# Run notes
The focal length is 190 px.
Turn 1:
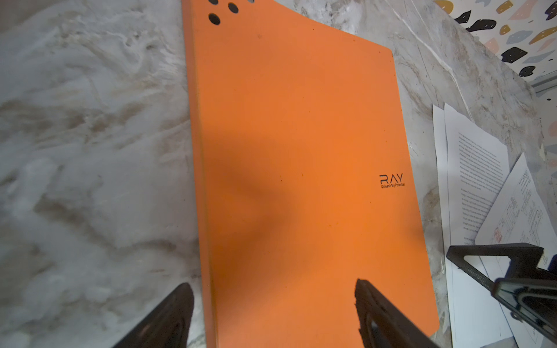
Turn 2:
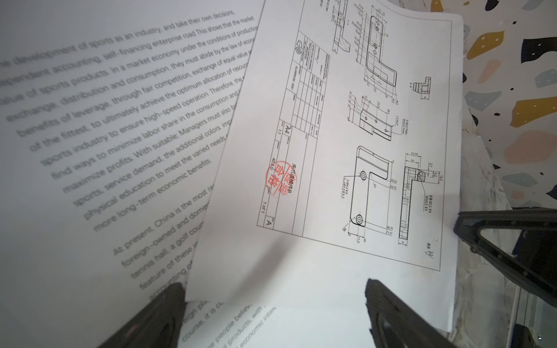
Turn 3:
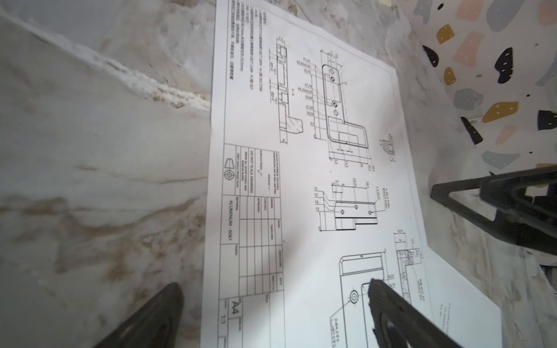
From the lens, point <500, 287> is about 24 cm away.
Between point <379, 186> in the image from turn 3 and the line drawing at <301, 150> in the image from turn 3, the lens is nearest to the line drawing at <301, 150> in the image from turn 3.
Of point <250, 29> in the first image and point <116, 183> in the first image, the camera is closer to point <116, 183> in the first image.
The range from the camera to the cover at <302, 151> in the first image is 16 cm.
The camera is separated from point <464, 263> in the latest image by 22 cm.
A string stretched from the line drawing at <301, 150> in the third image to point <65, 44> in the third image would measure 14 cm.
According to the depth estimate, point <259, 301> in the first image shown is 12 cm from the camera.
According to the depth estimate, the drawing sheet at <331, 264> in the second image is 14 cm from the camera.
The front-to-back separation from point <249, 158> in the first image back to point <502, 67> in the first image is 29 cm.
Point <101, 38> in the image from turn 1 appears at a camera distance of 12 cm.
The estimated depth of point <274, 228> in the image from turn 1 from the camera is 14 cm.
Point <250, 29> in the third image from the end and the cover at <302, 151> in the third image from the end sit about 9 cm from each other.
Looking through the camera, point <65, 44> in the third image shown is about 10 cm away.
